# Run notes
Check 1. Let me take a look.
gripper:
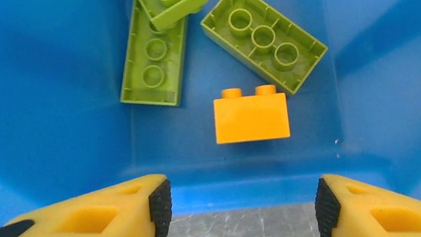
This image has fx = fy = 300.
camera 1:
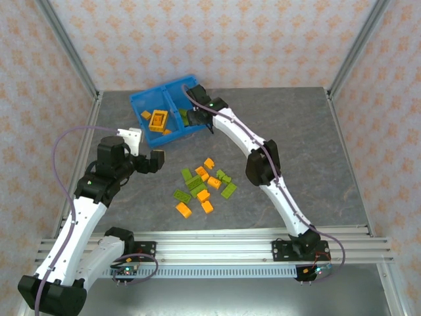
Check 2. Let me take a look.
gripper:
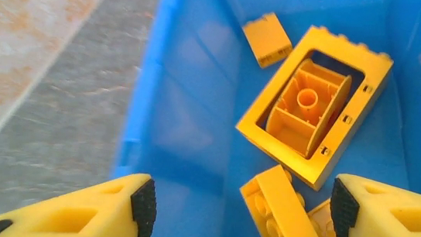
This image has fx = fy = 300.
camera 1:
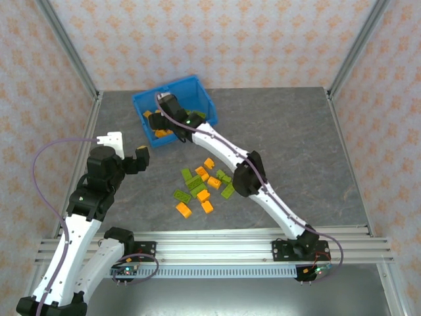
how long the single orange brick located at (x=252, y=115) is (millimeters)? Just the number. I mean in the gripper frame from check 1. 32
